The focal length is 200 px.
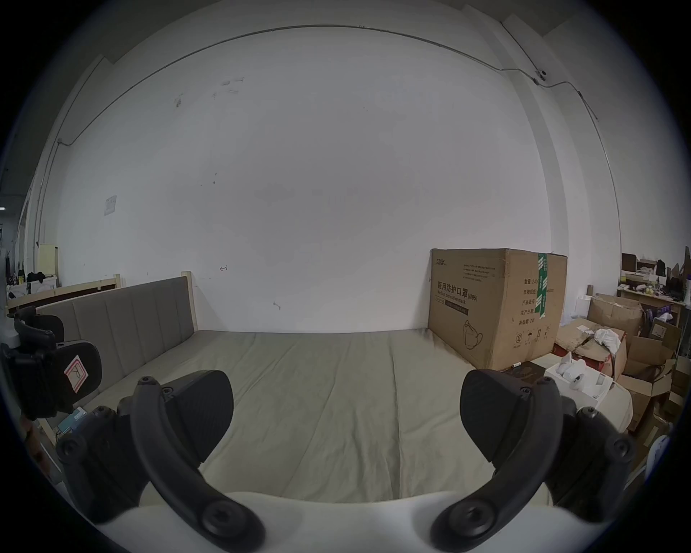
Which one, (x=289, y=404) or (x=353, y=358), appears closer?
(x=289, y=404)

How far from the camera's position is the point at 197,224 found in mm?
1029

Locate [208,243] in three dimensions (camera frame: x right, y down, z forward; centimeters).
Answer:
(-82.6, -20.4, 105.1)

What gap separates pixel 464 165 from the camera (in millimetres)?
1101

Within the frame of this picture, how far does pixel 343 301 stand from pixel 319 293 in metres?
0.145

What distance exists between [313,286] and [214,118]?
1.381 m

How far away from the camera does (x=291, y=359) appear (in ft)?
2.694

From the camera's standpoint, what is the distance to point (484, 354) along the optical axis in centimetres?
65.7

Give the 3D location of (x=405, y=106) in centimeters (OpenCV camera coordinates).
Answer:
(40.8, -115.5, 103.4)

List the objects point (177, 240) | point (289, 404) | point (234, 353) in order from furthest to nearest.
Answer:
point (177, 240) → point (234, 353) → point (289, 404)

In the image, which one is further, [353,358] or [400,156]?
[400,156]

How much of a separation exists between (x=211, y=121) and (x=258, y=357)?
1.556 metres

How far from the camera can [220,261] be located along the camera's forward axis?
1.070m

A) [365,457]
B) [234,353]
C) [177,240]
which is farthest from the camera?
[177,240]

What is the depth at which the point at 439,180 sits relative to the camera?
1108 mm

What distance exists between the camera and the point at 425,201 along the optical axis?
112.1 centimetres

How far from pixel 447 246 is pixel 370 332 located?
70.9 centimetres

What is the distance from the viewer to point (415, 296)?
118.7 centimetres

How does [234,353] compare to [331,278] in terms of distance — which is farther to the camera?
[331,278]

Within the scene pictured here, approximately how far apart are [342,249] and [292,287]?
13.73 inches

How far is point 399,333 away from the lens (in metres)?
1.137

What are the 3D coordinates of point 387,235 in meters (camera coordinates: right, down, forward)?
(0.237, -0.232, 1.131)

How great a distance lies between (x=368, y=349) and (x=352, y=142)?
1.156 metres
